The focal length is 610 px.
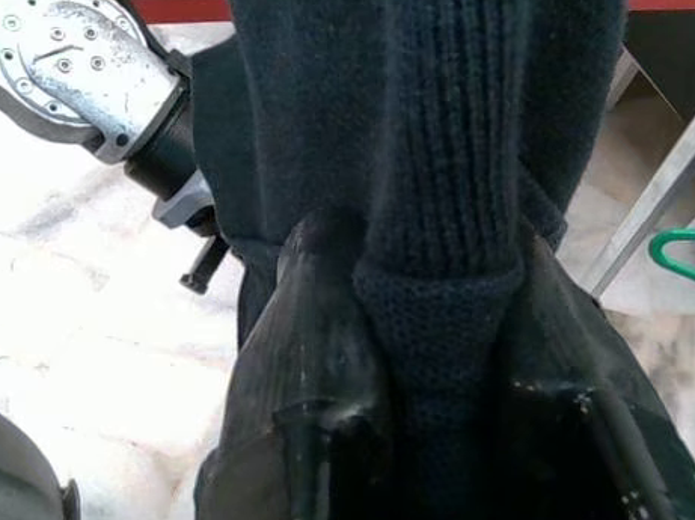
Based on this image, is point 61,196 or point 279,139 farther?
point 61,196

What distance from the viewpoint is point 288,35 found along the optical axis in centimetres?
8.6

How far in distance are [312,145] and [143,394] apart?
0.89m

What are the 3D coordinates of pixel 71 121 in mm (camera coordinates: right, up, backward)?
(-120, 60, -263)

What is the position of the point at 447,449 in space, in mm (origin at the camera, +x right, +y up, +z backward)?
(10, -20, -63)

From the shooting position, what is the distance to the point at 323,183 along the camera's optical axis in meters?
0.10

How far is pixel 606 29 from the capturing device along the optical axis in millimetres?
71

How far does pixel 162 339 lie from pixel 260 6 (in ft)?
3.03

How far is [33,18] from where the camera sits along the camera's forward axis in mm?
247

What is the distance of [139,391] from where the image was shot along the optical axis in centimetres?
90.9

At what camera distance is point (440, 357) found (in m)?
0.06

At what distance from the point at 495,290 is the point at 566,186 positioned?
40 millimetres

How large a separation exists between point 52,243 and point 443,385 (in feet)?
3.58

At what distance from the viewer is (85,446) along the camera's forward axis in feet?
2.81

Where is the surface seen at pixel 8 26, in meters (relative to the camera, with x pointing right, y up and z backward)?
(-0.137, 0.095, -0.244)

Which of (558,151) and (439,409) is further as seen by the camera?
(558,151)

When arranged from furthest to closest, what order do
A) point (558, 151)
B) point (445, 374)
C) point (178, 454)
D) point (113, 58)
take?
point (178, 454) > point (113, 58) > point (558, 151) > point (445, 374)

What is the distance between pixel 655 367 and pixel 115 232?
0.97 meters

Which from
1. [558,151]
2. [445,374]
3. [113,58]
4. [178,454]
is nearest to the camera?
[445,374]

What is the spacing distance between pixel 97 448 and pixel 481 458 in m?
0.90

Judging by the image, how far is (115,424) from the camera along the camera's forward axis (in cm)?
87.9

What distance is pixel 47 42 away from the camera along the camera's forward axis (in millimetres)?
250

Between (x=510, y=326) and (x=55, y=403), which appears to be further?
(x=55, y=403)
